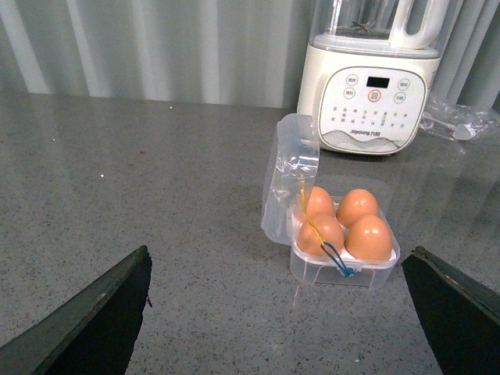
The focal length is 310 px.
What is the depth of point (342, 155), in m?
0.55
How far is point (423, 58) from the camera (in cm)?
45.0
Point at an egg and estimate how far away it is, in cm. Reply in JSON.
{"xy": [369, 237], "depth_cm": 27.4}
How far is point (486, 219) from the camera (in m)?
0.41
